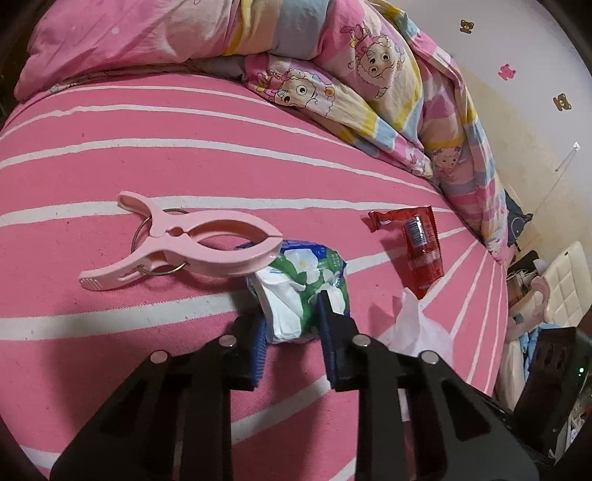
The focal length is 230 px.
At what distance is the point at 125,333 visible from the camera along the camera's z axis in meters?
0.075

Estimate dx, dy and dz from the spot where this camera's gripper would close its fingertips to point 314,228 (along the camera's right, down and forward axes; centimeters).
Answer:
(1.7, -4.5, 5.5)

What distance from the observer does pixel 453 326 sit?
23.0cm

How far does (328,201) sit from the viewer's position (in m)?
0.219

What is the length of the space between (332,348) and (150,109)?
24.5cm

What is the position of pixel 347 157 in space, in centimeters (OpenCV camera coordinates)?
(8.1, -12.7, 32.3)

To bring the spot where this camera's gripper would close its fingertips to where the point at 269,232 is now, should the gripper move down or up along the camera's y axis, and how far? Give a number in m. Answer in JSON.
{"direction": "up", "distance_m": 0.039}

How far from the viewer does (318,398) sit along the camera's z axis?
10.7 cm

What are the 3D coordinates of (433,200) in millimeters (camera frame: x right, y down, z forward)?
(355, -103, 498)

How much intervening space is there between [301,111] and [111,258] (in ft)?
1.100

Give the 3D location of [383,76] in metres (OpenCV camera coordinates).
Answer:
(0.150, -0.276, 0.287)

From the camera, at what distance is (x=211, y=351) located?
70 mm

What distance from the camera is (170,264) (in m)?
0.092

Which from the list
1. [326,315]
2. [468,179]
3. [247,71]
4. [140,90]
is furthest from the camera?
[468,179]

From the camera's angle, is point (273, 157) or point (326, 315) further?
point (273, 157)

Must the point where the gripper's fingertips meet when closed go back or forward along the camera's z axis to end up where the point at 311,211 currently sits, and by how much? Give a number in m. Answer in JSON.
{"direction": "forward", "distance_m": 0.065}

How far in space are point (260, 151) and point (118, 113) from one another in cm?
15.3

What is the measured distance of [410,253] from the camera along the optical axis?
0.208 m

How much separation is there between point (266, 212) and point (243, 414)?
0.438 ft

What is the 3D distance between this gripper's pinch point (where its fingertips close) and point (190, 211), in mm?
84

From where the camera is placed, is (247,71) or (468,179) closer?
(247,71)

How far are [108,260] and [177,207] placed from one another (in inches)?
2.16

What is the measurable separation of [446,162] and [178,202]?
0.687 meters

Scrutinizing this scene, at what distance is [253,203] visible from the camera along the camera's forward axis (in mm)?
165

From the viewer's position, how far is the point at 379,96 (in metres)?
0.320

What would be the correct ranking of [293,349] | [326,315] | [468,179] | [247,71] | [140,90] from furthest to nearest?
[468,179] → [247,71] → [140,90] → [293,349] → [326,315]
